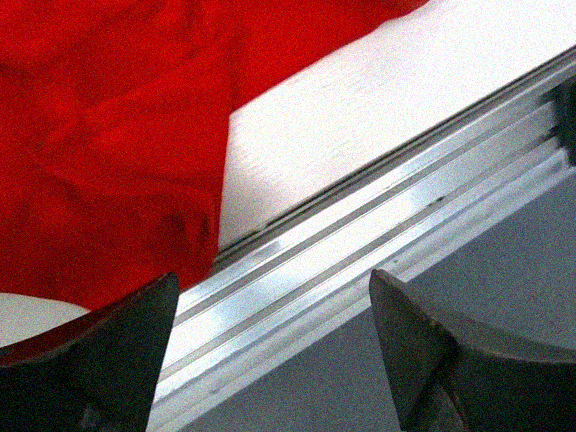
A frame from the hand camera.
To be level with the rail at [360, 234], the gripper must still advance 7.3 cm.
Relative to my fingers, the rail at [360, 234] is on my right.
